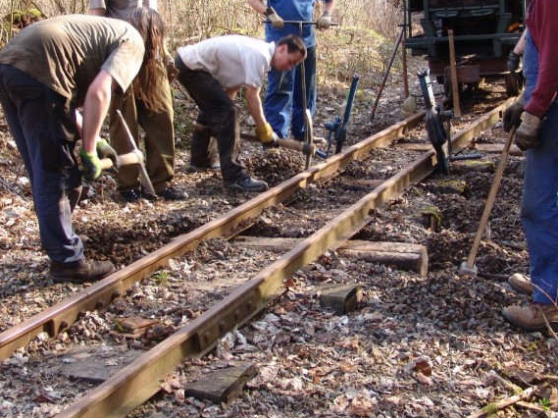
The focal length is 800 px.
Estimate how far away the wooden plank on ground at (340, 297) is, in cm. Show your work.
Endpoints: (318, 299), (361, 299)
Physical size ≈ 25.7 cm
Size in pixels = 361 - 318 = 43 px
Distance = focal length × physical size / size in pixels = 800 × 25.7 / 43 = 478.1 cm
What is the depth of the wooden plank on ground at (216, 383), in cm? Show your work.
Endpoints: (186, 395), (256, 366)
Physical size ≈ 35.2 cm
Size in pixels = √((256 - 186)² + (395 - 366)²) = 76 px
Distance = focal length × physical size / size in pixels = 800 × 35.2 / 76 = 370.5 cm
